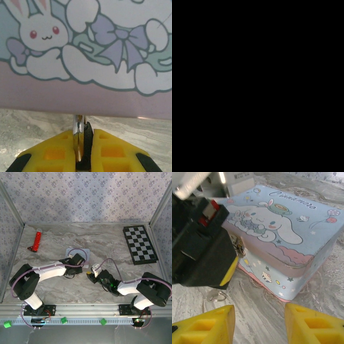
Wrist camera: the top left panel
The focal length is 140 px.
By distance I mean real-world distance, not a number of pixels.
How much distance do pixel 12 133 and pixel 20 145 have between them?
0.041ft

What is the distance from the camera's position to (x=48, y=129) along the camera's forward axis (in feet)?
0.380

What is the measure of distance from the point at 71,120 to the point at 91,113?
7.6 centimetres

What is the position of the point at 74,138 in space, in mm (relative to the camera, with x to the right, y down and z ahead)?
(-6, 25, 67)

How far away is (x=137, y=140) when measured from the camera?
135mm

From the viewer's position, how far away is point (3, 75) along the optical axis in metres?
0.043

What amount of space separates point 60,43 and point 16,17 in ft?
0.049

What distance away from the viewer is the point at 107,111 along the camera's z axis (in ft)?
0.159

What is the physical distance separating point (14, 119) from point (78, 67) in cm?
9.0

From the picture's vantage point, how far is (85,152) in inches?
2.81

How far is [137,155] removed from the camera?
61 millimetres

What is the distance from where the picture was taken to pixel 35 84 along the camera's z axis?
4.4 centimetres

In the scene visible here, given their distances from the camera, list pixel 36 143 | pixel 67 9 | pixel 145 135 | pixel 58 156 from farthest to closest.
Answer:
pixel 145 135 → pixel 36 143 → pixel 58 156 → pixel 67 9

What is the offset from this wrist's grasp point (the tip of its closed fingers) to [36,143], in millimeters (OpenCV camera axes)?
(-39, 12, 21)

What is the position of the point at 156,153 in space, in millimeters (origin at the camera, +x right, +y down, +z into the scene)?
(70, 66, 140)

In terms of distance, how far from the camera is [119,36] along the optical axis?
1.86 inches

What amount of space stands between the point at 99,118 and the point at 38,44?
0.096 metres

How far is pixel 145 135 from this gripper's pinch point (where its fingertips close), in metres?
0.075

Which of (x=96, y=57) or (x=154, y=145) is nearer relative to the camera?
(x=96, y=57)

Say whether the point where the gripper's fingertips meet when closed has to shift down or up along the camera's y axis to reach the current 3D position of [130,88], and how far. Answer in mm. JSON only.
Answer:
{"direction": "up", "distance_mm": 34}

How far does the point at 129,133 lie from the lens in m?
0.132

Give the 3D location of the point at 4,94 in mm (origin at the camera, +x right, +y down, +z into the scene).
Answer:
(-26, 3, 44)

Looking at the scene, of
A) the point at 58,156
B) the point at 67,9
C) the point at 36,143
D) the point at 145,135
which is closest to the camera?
the point at 67,9

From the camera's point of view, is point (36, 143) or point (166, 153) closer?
point (36, 143)

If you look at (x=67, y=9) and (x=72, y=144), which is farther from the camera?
(x=72, y=144)

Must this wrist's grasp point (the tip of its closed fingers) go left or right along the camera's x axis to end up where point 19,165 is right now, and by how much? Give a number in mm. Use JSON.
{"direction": "left", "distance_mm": 24}

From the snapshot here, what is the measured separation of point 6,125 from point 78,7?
4.14 inches
